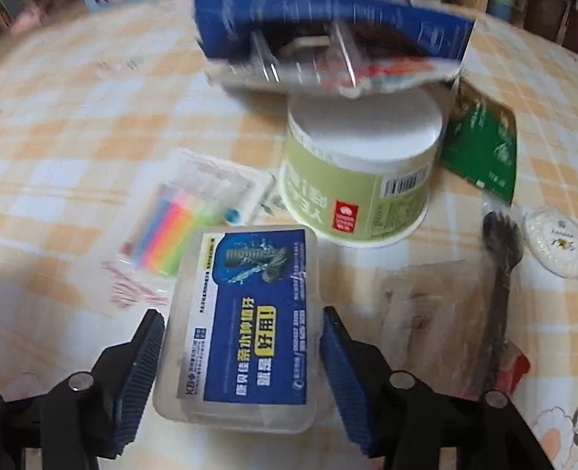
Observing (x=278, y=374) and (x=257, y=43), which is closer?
(x=278, y=374)

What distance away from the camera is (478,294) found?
15.0cm

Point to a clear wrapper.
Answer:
(422, 315)

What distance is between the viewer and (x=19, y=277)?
0.525 feet

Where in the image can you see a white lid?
(554,241)

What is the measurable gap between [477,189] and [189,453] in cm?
20.7

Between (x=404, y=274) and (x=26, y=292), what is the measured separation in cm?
21.1

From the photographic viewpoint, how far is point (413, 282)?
155 millimetres

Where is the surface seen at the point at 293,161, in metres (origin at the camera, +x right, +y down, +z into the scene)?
(0.003, -0.034, 0.154)

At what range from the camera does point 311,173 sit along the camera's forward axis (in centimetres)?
14.6

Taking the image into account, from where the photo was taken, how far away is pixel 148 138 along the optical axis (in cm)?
21.6

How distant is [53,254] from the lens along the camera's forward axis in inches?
6.61

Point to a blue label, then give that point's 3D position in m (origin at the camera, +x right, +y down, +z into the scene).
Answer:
(246, 320), at (-0.014, 0.029, 0.110)

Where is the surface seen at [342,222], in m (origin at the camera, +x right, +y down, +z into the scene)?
(0.025, -0.006, 0.158)

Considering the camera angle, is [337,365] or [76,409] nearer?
[76,409]

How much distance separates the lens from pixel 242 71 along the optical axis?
0.517ft

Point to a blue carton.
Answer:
[329, 18]

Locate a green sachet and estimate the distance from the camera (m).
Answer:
(483,150), 0.185 m

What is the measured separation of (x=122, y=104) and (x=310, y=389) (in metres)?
0.257

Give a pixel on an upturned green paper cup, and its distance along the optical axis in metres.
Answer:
(362, 177), 0.134 metres

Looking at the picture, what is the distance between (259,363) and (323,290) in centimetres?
6.1

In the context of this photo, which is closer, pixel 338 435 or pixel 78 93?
pixel 338 435

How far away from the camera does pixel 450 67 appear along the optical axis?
12.5 centimetres
